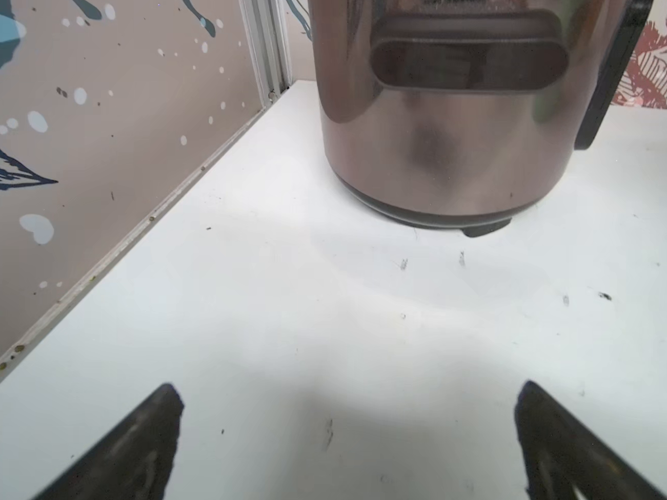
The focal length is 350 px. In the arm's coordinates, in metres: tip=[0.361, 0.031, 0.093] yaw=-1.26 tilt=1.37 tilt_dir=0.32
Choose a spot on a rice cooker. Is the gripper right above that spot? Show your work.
Rice cooker: pixel (456, 78)
Spot straight below the gripper: (354, 494)
Gap right in the image: about 0.048 m
Gap up in the image: about 0.094 m
Image right, in the arm's axes = (cos(yaw), sin(yaw)) = (cos(-1.26), sin(-1.26)) = (0.306, -0.952)
Image up, in the arm's axes = (-sin(yaw), cos(yaw)) = (0.952, 0.306)
Move = gap right * image right + gap up * image up = 0.048 * (0.306, -0.952) + 0.094 * (0.952, 0.306) = (0.104, -0.017) m
Target = tip + move = (0.361, 0.031) + (0.104, -0.017) = (0.465, 0.014) m
Length of the move = sqrt(0.104^2 + (-0.017)^2) = 0.105 m
Lined up (within 0.02 m)? 0.105 >= 0.02, so no
